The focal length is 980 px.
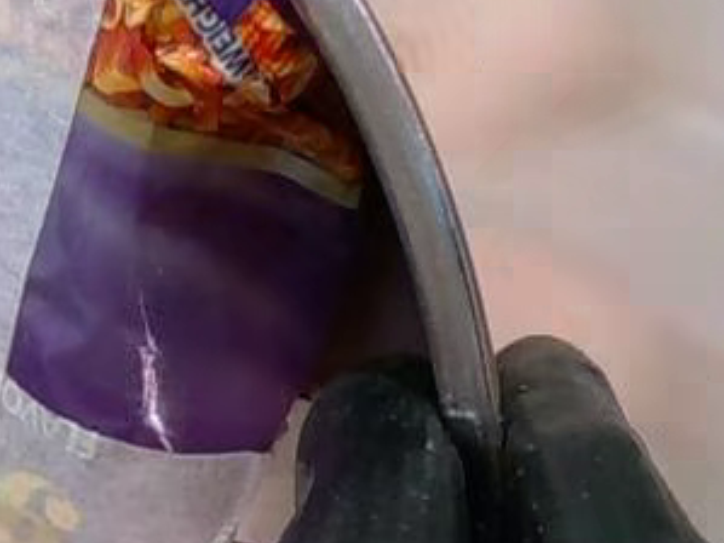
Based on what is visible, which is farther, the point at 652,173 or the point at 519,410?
the point at 652,173

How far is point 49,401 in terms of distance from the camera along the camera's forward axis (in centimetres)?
10.6

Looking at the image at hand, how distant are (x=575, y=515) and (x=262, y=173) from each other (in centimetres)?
4.9

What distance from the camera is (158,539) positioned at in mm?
111

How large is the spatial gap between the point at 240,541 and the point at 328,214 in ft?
0.13

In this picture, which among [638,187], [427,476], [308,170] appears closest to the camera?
[427,476]

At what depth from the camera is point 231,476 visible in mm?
109

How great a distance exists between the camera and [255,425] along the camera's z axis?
108 millimetres

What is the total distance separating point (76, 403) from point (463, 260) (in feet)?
0.15

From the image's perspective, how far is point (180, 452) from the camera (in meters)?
0.11

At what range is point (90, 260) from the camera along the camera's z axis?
3.96 inches

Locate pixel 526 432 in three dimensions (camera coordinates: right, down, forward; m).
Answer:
(0.014, 0.013, 0.080)

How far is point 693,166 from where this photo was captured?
33.3 cm

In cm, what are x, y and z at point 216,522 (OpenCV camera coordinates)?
(-1.7, 2.9, 11.2)

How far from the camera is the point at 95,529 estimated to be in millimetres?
111

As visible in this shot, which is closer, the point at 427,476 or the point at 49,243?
the point at 427,476

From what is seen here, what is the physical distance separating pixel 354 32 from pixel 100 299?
1.49 inches

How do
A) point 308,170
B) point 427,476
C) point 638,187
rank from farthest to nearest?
point 638,187, point 308,170, point 427,476

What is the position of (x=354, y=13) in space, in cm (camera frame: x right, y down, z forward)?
(-0.1, -2.2, 8.6)

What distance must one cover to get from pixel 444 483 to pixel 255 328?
0.117 feet

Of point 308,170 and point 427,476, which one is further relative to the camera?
point 308,170

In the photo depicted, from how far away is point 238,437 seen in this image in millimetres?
108
